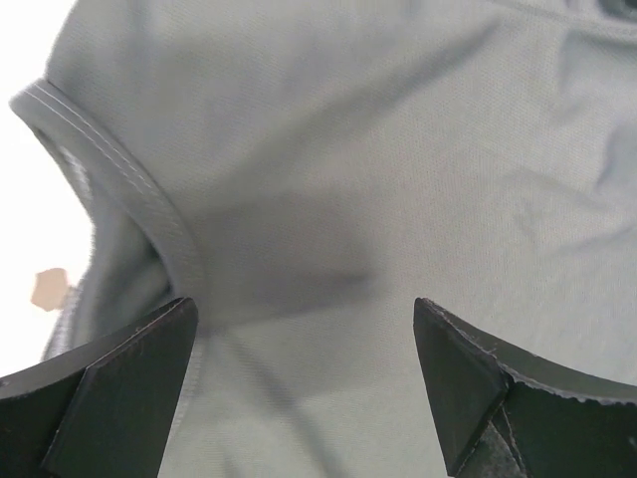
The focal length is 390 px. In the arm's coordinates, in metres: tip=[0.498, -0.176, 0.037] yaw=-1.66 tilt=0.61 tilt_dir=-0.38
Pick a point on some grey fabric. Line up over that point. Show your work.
Grey fabric: at (323, 163)
Going straight down, the gripper lands at: (295, 286)
Gap right in the picture ≈ 0.011 m
Gap up in the picture ≈ 0.052 m
Picture right, in the arm's axes = (cos(yaw), sin(yaw)) = (cos(-1.66), sin(-1.66)) = (-0.089, -0.996)
Picture up, in the arm's axes = (-sin(yaw), cos(yaw)) = (0.996, -0.089)
Move = gap right * picture right + gap up * picture up = 0.011 * (-0.089, -0.996) + 0.052 * (0.996, -0.089) = (0.051, -0.016) m
New position = tip + move = (0.498, -0.176) + (0.051, -0.016) = (0.549, -0.192) m
Length of the move = sqrt(0.051^2 + (-0.016)^2) = 0.053 m
Lined up before moving (within 0.02 m)? 0.053 >= 0.02, so no
